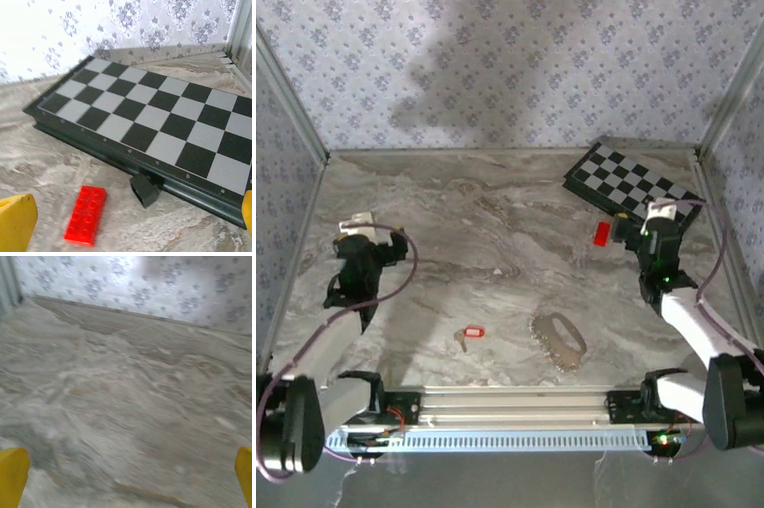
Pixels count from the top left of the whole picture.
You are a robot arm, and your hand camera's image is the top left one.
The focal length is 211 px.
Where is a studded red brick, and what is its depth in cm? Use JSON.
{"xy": [86, 214], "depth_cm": 24.1}
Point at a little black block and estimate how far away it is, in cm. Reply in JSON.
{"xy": [144, 189], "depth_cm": 24.9}
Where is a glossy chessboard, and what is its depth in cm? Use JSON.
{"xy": [158, 128], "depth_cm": 29.3}
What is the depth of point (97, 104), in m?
0.335
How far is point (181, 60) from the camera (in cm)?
47.6
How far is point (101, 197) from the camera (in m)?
0.254
